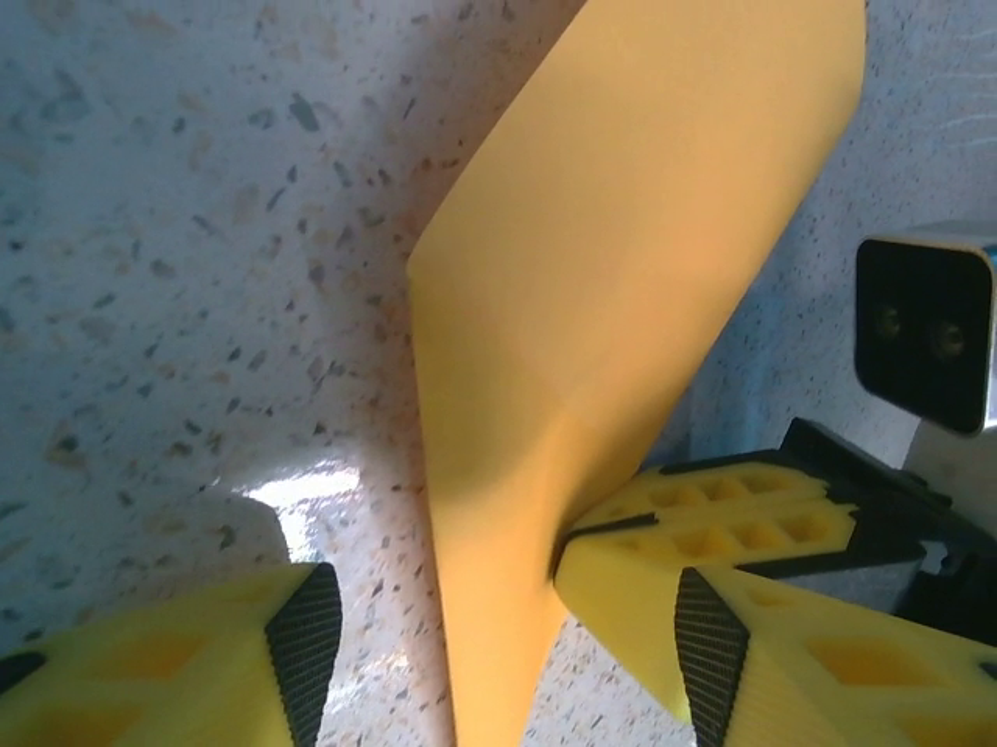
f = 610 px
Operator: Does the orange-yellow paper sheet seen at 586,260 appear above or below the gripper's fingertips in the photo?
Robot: above
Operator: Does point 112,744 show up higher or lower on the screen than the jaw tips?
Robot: lower
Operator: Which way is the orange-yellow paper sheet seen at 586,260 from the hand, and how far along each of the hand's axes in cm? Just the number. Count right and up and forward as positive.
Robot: [1.5, 3.9, 4.7]
